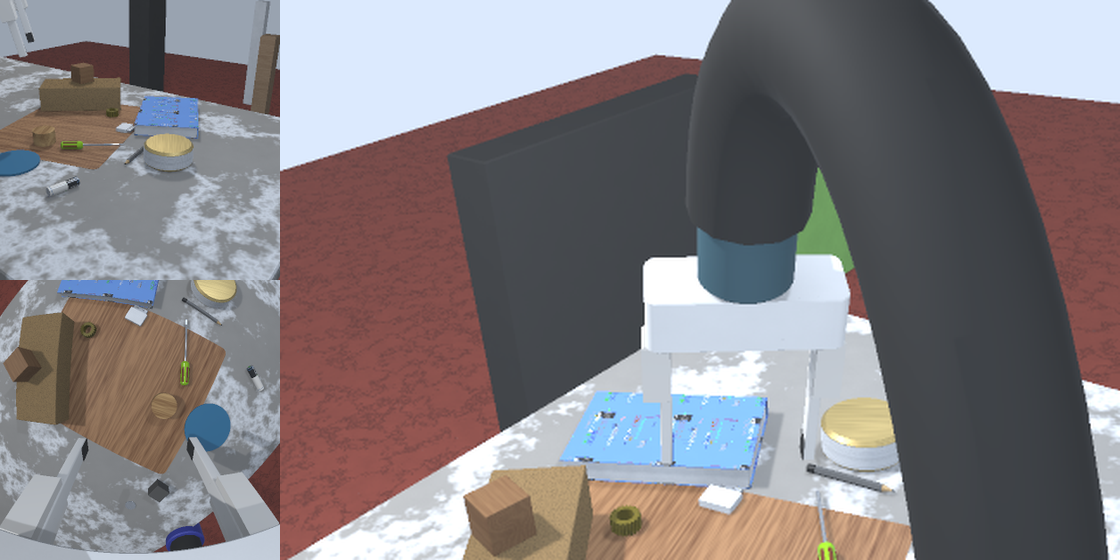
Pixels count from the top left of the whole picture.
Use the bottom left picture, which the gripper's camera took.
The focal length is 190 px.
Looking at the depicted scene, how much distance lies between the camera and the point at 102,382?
326 mm

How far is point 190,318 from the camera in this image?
0.975 feet

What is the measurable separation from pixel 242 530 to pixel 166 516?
344 millimetres

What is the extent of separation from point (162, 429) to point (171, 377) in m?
0.09

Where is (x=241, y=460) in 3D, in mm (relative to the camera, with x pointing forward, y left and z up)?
(343, -205, -87)

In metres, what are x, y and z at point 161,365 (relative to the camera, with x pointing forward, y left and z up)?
(0.316, -0.039, 0.094)

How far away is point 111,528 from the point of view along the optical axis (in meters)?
0.39

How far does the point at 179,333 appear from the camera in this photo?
0.30m

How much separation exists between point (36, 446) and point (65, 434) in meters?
0.08

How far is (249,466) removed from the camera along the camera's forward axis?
0.34 m

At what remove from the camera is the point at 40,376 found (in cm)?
27.4

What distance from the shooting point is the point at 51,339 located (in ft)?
0.86

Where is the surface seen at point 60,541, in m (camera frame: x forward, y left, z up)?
(0.412, 0.208, -0.340)

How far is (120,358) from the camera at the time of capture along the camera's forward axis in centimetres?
31.7

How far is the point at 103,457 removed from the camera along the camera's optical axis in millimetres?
354
